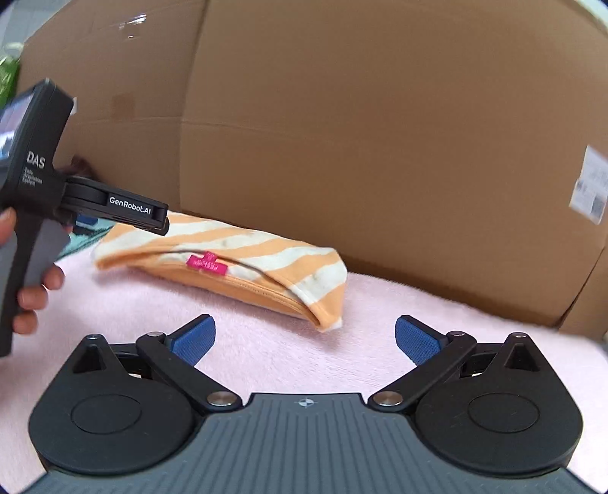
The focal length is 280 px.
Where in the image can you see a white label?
[591, 186]

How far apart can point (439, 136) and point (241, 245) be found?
0.27 m

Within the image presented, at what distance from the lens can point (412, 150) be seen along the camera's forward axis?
0.33 m

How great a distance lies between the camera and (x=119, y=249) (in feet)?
0.95

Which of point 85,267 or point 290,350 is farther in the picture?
point 85,267

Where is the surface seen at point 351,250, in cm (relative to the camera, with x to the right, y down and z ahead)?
(6.2, -0.3, 41.1)

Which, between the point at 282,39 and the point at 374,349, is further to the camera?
the point at 282,39

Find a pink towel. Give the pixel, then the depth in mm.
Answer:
(399, 304), 316 mm

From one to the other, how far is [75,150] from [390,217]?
761 mm

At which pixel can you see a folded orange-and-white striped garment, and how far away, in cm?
[243, 254], 28.5 cm

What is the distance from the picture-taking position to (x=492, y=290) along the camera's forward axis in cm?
35.7

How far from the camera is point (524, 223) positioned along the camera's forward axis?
0.30 meters

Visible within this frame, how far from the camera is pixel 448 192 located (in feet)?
1.08

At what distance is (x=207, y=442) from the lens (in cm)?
4.3

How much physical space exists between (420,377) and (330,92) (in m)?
0.36

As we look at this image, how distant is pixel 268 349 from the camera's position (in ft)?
0.75

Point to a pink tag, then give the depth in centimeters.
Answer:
(207, 262), 27.4 centimeters

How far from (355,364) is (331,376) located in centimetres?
2.7

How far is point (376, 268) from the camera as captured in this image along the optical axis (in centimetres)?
40.8

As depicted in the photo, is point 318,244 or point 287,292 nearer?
point 287,292

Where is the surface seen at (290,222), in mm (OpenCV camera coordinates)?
(-27, -44, 426)
